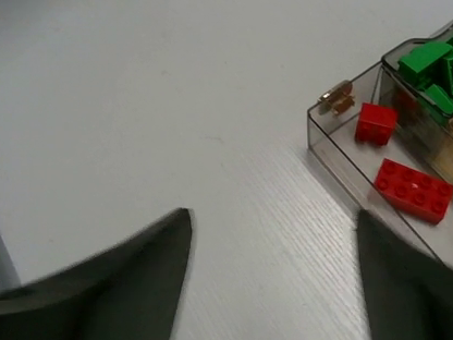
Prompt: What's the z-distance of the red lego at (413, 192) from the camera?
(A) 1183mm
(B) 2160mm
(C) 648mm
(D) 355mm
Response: D

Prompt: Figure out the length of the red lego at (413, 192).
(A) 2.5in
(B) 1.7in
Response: A

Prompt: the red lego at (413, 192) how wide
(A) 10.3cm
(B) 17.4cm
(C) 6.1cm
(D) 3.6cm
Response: D

